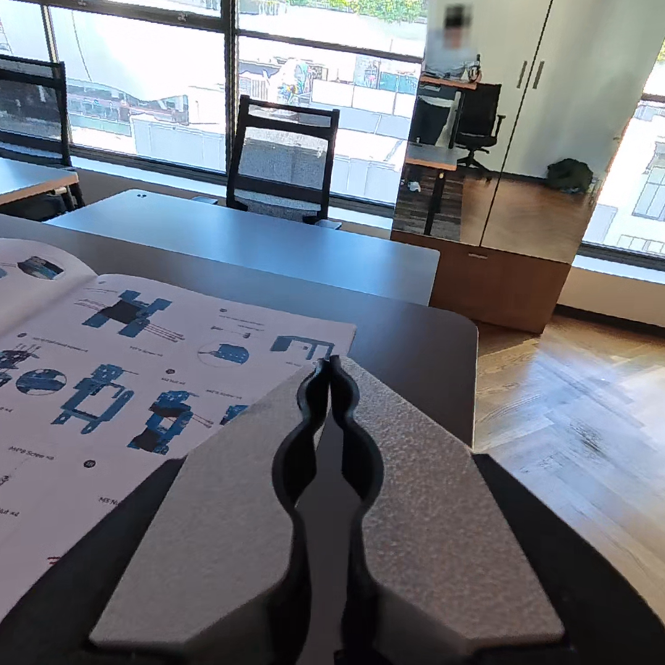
How far is the mirrored cabinet at (513, 68) located from pixel (308, 218)? Answer: around 112 centimetres
Please compare pixel (105, 367) and pixel (597, 177) and say which is nearer to the camera. Answer: pixel (105, 367)
Tell me whether the mirrored cabinet at (513, 68) is closer to the camera than pixel (226, 18). Reply YES or NO. Answer: YES
How far from the camera would you say pixel (599, 636) is? Answer: around 6 centimetres
depth from camera for pixel (605, 335) Answer: around 299 centimetres
Checking: how far is pixel (308, 218) from my camera right now? Answer: around 229 centimetres
